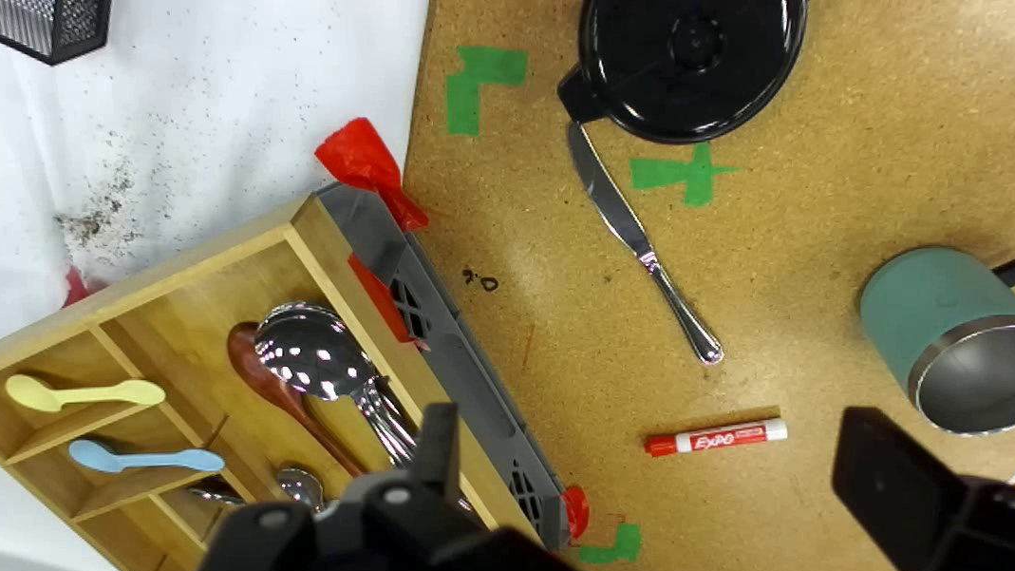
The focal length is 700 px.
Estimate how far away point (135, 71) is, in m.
0.50
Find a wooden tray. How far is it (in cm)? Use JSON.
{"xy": [123, 298], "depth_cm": 42.2}
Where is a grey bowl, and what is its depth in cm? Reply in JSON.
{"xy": [694, 85], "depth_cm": 40.6}
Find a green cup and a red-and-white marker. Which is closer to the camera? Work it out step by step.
Green cup: pixel (944, 309), depth ≈ 45.8 cm
Red-and-white marker: pixel (718, 437), depth ≈ 63.2 cm
Depths: 45.8 < 63.2
Answer: green cup
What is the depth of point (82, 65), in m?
0.50
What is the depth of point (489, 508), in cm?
47.5
